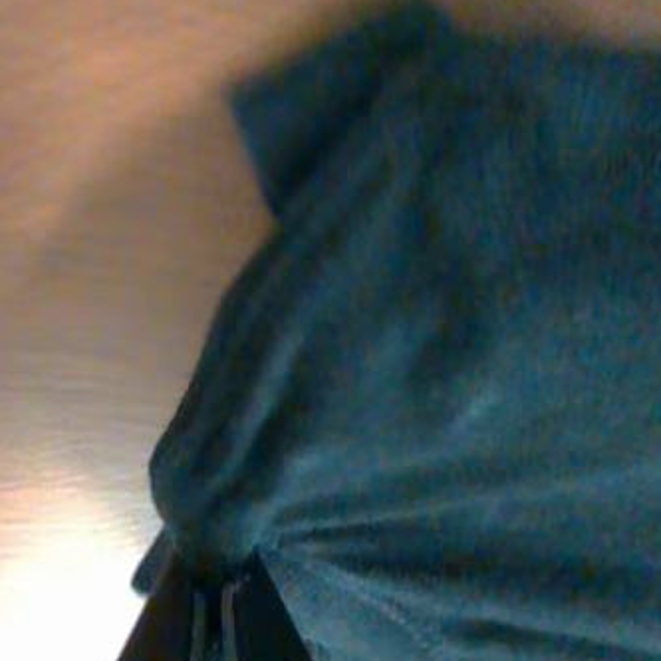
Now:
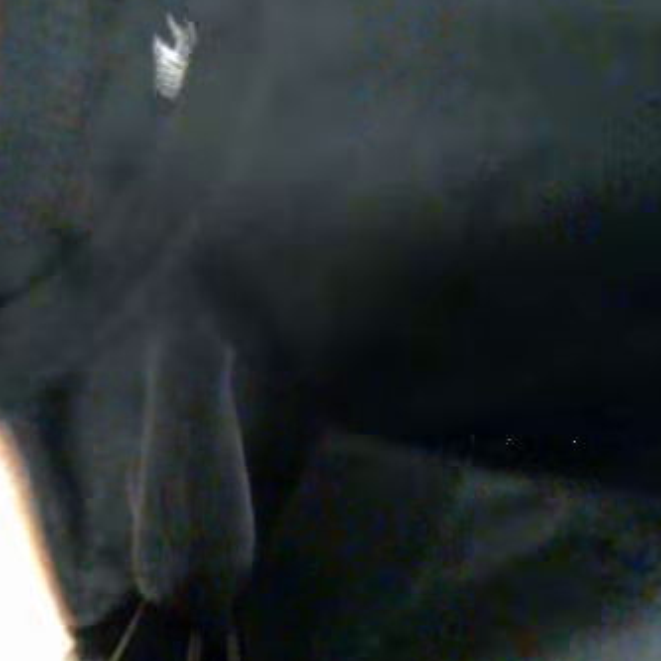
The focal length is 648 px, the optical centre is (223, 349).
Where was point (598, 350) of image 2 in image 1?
out of view
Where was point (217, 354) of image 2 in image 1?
out of view
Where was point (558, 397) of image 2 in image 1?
out of view
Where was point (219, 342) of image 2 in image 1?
out of view
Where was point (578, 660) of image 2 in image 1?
out of view
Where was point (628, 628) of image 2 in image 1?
out of view
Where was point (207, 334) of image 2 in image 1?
out of view
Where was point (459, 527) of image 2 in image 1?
out of view
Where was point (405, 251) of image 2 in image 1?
out of view
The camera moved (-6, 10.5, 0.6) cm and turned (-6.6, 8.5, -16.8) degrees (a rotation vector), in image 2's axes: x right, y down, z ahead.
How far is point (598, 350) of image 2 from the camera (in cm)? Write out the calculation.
In image 1: out of view, so can't triangulate
Depth ≈ 16.2 cm
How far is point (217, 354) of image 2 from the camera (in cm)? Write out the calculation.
In image 1: out of view, so can't triangulate
Depth ≈ 16.8 cm
